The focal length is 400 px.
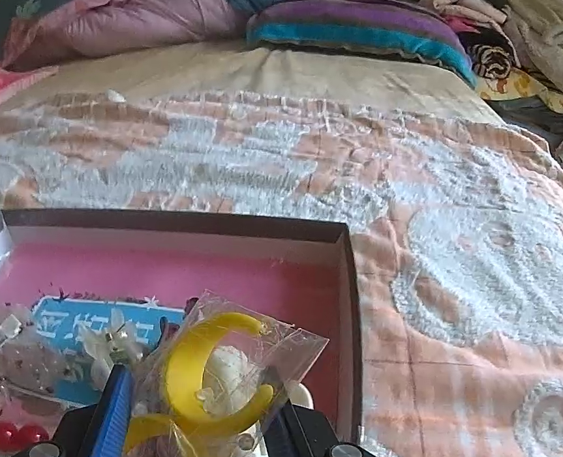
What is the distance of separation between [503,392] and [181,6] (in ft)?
4.067

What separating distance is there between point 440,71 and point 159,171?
2.753ft

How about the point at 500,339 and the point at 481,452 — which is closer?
the point at 481,452

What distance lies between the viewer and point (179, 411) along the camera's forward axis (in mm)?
109

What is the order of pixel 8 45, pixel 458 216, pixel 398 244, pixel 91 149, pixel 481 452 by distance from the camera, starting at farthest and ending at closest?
pixel 8 45, pixel 91 149, pixel 458 216, pixel 398 244, pixel 481 452

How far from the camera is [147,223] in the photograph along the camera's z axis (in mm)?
296

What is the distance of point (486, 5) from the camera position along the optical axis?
1205mm

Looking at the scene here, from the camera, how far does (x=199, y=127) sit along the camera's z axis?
0.522 meters

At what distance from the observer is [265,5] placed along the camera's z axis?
3.643 feet

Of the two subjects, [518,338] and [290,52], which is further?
[290,52]

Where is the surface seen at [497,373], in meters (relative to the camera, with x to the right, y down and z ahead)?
(0.142, 0.084, 0.216)

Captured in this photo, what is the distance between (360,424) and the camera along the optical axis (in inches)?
6.28

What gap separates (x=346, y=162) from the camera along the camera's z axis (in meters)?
0.454

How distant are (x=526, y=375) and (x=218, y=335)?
0.210m

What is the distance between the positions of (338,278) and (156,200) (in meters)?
0.196

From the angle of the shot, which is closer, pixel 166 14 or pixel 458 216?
pixel 458 216

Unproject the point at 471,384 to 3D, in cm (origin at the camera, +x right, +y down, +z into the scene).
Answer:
(12.1, 8.8, 21.2)

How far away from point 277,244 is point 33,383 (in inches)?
7.51

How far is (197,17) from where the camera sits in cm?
109.1

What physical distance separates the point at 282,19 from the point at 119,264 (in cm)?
93.6

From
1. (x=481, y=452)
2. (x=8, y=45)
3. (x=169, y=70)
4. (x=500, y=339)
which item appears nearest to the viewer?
(x=481, y=452)

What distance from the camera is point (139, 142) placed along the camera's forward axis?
19.00 inches

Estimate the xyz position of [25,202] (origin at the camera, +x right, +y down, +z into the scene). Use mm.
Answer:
(-270, -35, 365)
